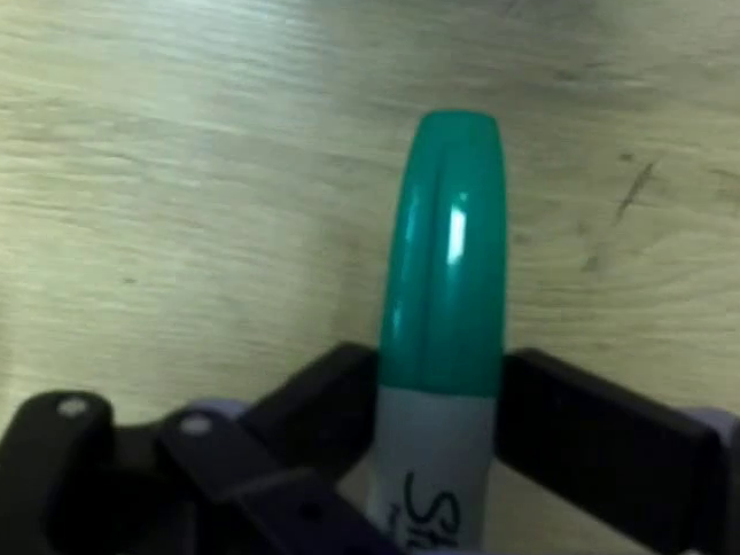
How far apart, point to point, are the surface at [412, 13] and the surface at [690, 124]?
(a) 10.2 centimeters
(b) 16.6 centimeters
a
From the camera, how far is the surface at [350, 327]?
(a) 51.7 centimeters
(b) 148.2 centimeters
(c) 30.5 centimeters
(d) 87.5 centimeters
c
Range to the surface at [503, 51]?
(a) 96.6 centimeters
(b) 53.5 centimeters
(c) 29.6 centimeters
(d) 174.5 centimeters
c
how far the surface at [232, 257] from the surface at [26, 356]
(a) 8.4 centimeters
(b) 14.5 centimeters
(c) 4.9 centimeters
a
